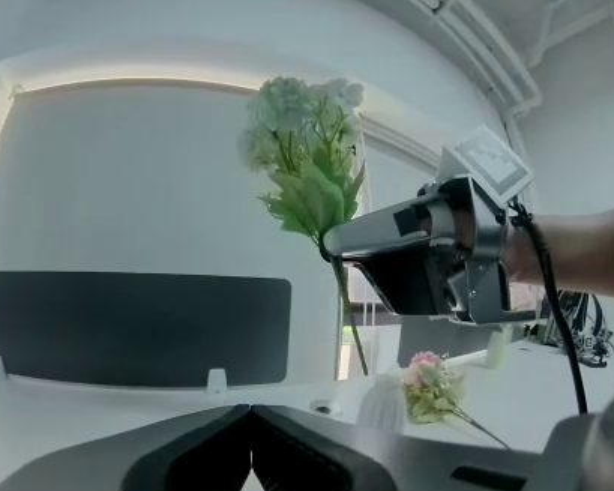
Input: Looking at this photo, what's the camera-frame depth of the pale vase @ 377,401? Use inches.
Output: Somewhere near 9.0 in.
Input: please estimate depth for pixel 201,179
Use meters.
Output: I'd estimate 0.625 m.
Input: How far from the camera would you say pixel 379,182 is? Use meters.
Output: About 1.008 m from the camera.
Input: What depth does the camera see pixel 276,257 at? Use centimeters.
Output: About 68.3 cm.
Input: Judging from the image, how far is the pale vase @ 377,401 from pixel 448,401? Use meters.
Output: Just about 0.218 m.
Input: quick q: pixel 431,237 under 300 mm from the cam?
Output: yes
